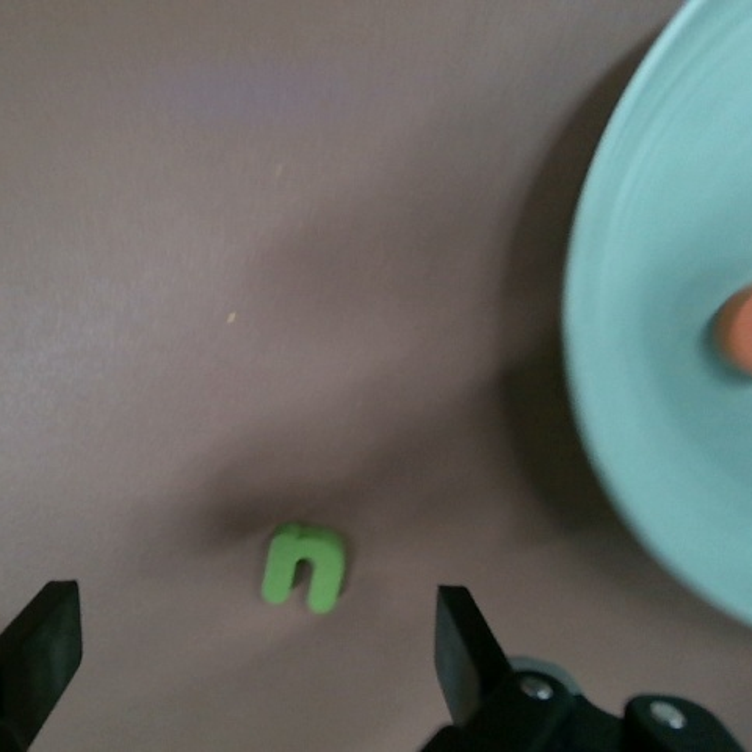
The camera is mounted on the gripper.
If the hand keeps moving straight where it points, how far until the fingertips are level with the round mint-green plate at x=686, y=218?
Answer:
9mm.
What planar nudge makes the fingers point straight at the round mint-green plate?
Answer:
Right 114mm, up 102mm.
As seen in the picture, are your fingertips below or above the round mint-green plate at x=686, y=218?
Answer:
Below.
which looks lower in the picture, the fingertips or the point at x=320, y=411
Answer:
The fingertips.
